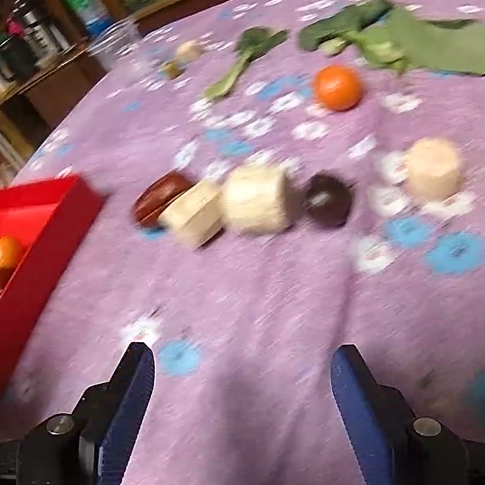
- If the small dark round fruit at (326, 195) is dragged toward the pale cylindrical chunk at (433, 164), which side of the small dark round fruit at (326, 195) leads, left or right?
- right
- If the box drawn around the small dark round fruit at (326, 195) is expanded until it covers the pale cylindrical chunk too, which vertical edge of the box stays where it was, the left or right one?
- left
